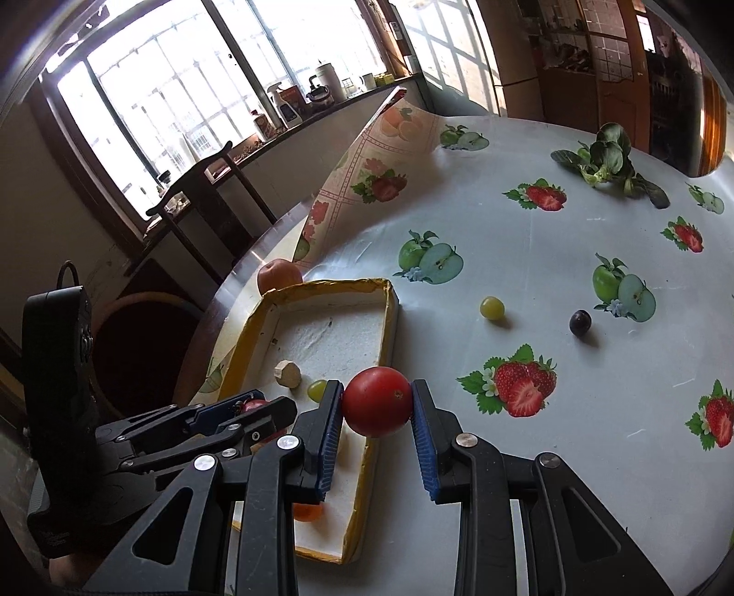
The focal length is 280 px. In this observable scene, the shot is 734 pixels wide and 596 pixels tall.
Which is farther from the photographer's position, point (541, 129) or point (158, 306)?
point (158, 306)

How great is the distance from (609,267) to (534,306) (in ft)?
0.385

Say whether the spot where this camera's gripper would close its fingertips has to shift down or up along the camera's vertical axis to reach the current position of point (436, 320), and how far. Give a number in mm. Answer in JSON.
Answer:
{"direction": "up", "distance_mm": 31}

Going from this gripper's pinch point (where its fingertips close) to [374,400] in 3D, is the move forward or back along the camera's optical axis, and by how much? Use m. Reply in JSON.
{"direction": "back", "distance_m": 0.025}

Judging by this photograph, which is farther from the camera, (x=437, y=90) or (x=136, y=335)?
(x=437, y=90)

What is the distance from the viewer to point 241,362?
326 mm

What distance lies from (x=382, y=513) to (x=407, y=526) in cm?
2.5

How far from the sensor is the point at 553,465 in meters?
0.062

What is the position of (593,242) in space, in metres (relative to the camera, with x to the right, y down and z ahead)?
(0.272, -0.091, 0.265)

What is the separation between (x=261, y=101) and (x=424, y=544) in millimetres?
1560

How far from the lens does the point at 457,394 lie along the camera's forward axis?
252 mm

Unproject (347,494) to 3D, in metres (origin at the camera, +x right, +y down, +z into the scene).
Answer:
(-0.024, 0.163, 0.221)

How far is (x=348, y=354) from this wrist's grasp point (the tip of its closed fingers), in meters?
0.193

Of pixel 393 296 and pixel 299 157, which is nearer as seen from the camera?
pixel 393 296

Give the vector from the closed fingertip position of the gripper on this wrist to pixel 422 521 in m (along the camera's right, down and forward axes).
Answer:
(0.039, 0.134, 0.058)

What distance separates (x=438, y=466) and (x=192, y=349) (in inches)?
23.98

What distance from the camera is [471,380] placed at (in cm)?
25.5

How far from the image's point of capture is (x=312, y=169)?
1247 millimetres

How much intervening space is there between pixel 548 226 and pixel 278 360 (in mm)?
391

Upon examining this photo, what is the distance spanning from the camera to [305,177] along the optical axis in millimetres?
1248

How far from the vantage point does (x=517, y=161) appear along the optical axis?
36.0cm

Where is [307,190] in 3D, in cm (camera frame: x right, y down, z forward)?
(-33.7, -63.1, 129.2)

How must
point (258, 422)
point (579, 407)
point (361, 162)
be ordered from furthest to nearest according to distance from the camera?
point (361, 162)
point (579, 407)
point (258, 422)

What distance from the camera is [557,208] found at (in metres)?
0.304

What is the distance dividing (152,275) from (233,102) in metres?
0.935

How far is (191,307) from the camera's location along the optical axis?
111.8cm

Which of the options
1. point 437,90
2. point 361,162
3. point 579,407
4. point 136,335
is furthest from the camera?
point 437,90
